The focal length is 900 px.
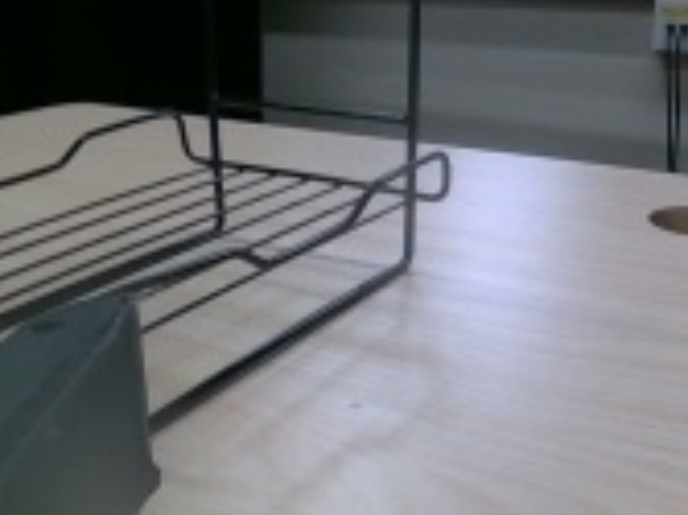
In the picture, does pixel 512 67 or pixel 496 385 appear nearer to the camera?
pixel 496 385

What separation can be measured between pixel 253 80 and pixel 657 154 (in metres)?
0.66

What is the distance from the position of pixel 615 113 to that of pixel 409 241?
1.14 meters

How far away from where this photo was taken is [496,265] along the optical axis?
1.260ft

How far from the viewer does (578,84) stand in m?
1.43

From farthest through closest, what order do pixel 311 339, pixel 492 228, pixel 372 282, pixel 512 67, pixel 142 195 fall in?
pixel 512 67
pixel 142 195
pixel 492 228
pixel 372 282
pixel 311 339

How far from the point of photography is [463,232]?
424mm

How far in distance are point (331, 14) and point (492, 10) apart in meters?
0.32

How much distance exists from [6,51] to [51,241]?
0.93 meters

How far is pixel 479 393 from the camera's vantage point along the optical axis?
0.918ft

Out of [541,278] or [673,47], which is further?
[673,47]

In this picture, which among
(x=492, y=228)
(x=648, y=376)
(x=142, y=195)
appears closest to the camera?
(x=648, y=376)

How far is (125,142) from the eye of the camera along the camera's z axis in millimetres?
623

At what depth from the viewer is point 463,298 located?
350 mm

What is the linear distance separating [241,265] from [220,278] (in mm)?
16

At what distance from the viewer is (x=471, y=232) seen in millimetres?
424

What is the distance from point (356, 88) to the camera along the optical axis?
1.68m

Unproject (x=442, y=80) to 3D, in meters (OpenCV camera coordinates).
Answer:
(0.176, -0.310, 1.569)

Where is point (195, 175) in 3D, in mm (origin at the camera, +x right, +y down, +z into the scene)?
(-87, -49, 544)

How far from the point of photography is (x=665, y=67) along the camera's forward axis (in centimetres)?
135.0

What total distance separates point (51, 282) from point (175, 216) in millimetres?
94

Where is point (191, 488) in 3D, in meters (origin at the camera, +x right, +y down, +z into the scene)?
(-0.040, 0.061, 0.239)

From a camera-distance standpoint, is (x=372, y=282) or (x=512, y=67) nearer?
(x=372, y=282)
